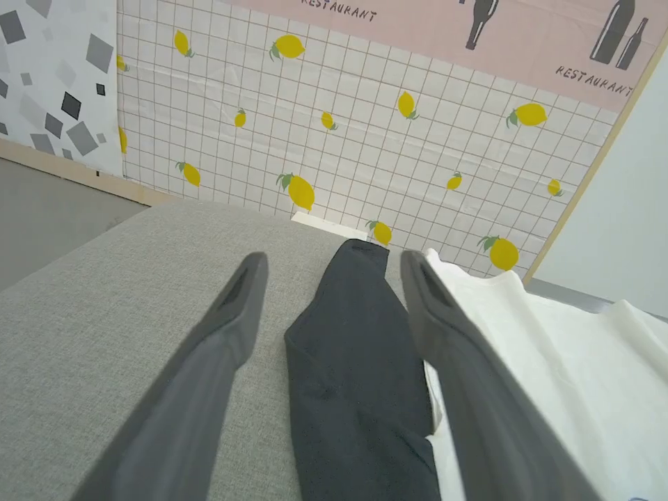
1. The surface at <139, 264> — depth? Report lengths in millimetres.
328
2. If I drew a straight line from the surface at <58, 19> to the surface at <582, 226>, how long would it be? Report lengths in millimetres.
1655
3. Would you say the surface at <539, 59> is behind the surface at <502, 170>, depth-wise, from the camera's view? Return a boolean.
false
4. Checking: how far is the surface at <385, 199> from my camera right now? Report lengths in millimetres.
958
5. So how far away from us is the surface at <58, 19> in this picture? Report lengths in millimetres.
860
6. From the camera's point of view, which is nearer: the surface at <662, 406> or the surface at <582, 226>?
surface at <662, 406>
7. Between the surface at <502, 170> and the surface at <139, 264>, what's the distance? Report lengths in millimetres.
851
